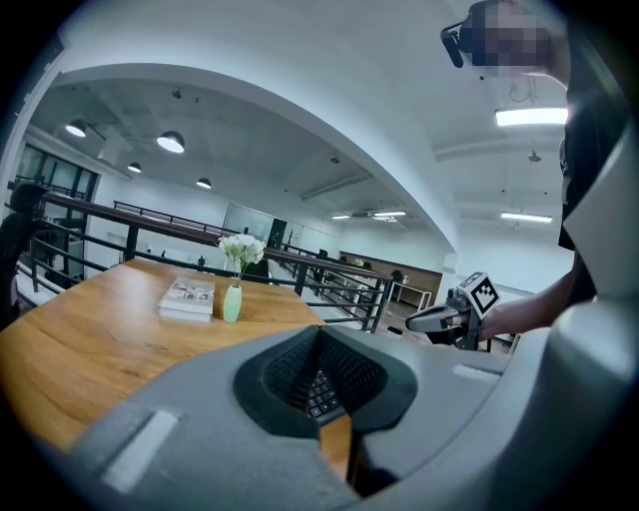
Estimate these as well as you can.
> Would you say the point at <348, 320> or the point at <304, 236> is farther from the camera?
the point at <304, 236>
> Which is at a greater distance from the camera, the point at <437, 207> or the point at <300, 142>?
the point at <300, 142>
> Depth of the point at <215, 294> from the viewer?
1.9 ft
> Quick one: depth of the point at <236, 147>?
11.6 ft
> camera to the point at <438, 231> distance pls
9.2 ft
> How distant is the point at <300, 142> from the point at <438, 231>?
12.5 ft
